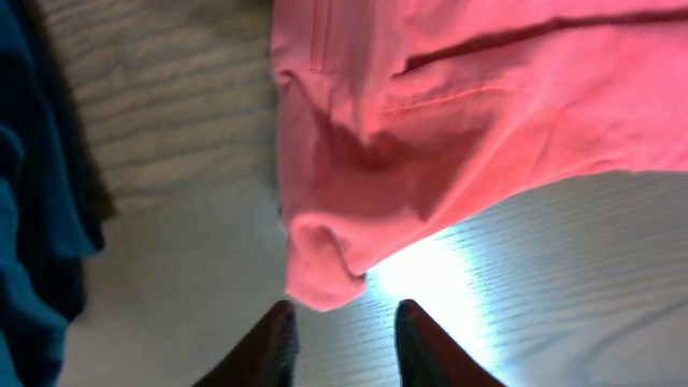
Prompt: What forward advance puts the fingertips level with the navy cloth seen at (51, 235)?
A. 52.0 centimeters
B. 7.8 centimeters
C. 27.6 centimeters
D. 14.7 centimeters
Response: B

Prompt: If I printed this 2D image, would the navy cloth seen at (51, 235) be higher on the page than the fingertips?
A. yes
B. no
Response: A

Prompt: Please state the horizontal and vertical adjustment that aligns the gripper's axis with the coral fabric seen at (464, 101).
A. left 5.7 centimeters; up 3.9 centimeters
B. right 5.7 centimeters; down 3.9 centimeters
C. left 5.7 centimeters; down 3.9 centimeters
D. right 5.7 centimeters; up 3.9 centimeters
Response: D

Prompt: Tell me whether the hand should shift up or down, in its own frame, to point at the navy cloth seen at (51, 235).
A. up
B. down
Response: B

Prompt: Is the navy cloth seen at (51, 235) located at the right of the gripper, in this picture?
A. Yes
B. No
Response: B

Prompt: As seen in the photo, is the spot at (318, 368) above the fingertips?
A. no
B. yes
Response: A

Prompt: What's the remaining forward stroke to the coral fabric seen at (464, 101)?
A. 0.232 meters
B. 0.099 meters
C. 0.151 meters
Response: B

